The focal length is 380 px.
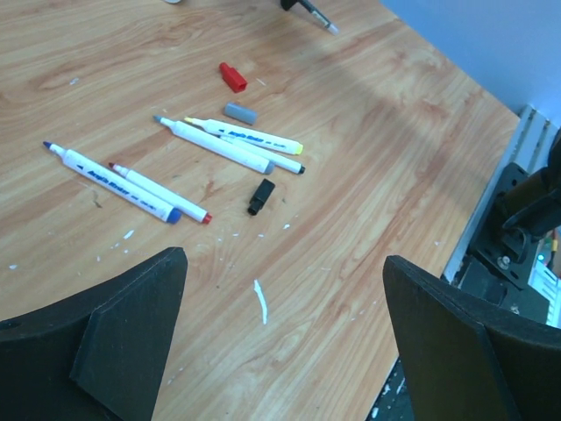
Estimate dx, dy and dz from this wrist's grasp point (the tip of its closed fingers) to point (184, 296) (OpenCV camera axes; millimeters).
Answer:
(-67, 40, 112)

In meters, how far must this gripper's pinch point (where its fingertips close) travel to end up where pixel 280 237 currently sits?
0.17

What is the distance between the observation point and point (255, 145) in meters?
0.36

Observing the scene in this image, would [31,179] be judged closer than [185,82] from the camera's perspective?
Yes

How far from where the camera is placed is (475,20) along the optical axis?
62.4 cm

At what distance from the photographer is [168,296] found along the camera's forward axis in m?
0.13

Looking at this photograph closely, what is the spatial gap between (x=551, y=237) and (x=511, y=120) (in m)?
0.22

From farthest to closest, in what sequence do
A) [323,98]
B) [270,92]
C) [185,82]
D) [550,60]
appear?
[550,60] > [323,98] > [270,92] > [185,82]

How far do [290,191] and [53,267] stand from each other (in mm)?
194

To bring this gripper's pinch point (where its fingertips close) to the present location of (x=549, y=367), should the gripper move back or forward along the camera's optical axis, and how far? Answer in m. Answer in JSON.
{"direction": "back", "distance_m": 0.095}

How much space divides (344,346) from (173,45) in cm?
33.2

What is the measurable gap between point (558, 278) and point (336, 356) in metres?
0.32

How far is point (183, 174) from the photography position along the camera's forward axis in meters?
0.31

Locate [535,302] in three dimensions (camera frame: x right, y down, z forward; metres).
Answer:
(0.263, 0.095, 0.383)

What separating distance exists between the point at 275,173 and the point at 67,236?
6.93 inches

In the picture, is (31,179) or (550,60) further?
(550,60)

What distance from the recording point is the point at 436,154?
1.512ft

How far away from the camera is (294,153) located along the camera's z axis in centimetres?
36.8

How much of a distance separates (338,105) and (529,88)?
16.28 inches

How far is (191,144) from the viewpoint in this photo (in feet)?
1.09

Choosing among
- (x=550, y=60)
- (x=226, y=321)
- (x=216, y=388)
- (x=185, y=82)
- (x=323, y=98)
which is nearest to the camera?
(x=216, y=388)

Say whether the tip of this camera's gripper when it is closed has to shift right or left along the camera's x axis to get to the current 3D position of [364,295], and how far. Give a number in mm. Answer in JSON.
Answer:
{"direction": "right", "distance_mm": 69}

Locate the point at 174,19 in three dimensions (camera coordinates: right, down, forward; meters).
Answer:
(-0.115, -0.207, 0.411)

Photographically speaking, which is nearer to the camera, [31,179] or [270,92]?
[31,179]

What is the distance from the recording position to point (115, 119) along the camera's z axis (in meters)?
0.32

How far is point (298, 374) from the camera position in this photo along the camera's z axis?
0.859 ft

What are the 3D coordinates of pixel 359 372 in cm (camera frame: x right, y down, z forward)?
(5.9, 12.0, 27.9)
